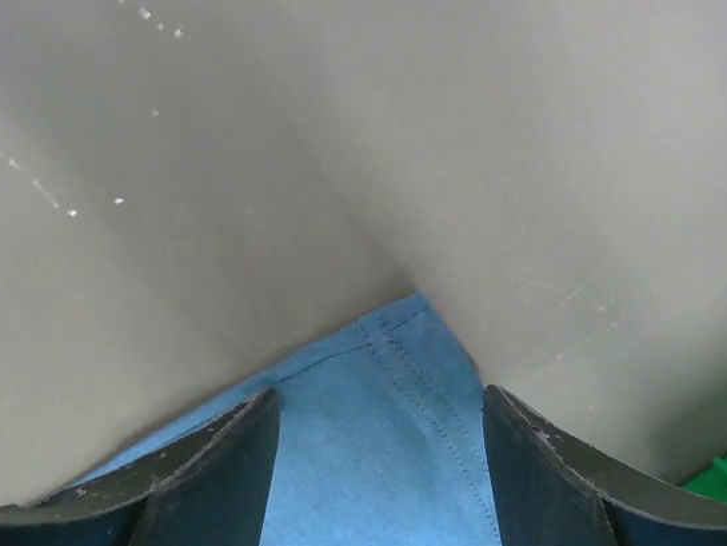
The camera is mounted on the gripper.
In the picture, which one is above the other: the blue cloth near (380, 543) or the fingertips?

the fingertips

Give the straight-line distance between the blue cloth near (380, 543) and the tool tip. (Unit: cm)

5.6

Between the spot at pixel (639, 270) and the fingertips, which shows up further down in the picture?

the fingertips

